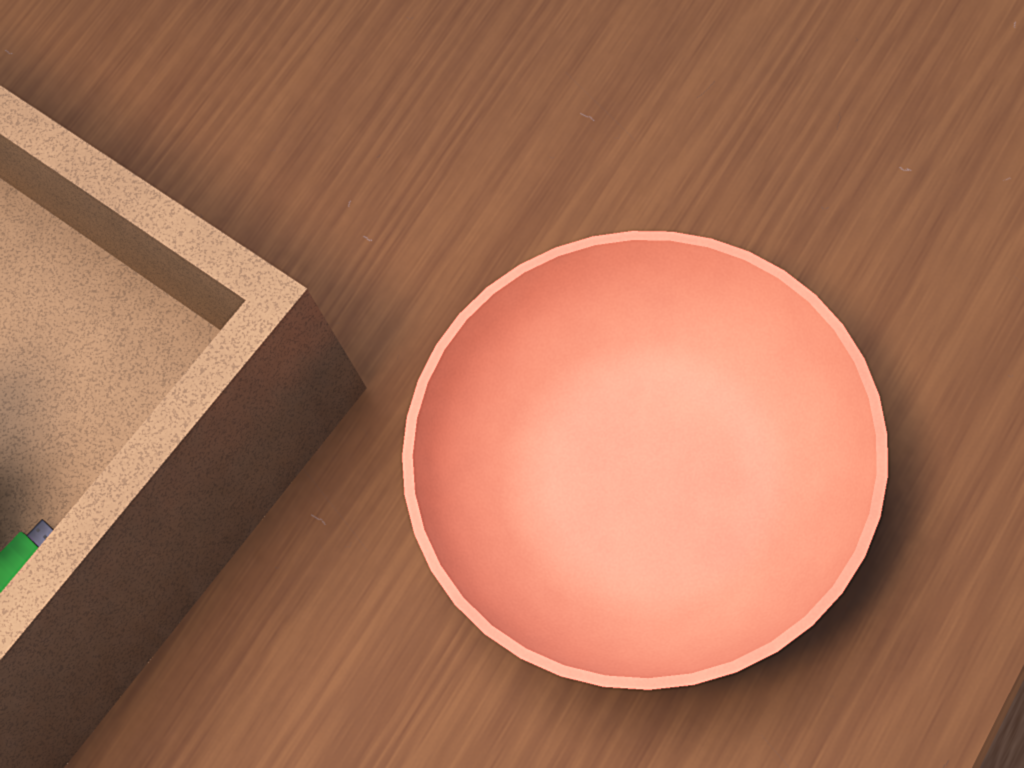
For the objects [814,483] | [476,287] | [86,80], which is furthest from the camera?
[86,80]

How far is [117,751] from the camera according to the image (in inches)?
16.81

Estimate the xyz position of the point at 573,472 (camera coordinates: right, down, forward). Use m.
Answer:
(0.019, 0.027, 0.437)

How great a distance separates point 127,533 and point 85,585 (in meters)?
0.017

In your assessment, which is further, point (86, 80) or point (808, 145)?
point (86, 80)

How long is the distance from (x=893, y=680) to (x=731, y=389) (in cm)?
9.8

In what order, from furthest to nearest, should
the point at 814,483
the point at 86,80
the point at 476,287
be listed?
the point at 86,80 > the point at 476,287 > the point at 814,483

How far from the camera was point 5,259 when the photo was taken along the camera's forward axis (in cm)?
49.3

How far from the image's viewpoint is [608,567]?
42.5cm

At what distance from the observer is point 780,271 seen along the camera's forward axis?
16.49 inches

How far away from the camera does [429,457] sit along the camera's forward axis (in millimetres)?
419

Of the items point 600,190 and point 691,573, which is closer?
point 691,573

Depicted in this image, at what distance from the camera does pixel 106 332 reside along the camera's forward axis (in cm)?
47.7

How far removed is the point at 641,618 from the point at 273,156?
21.0 cm

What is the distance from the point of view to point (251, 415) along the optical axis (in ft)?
1.329

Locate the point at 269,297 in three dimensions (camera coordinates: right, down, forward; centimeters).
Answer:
(-6.7, -2.4, 39.2)

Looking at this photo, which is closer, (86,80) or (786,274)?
(786,274)

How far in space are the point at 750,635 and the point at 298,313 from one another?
154 mm

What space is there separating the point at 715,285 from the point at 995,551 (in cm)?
11.3

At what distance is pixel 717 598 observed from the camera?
0.413 m

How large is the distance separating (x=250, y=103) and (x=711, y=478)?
0.215 metres

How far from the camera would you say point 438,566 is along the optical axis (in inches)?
15.70

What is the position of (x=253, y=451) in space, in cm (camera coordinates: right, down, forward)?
(-7.6, 2.0, 41.8)
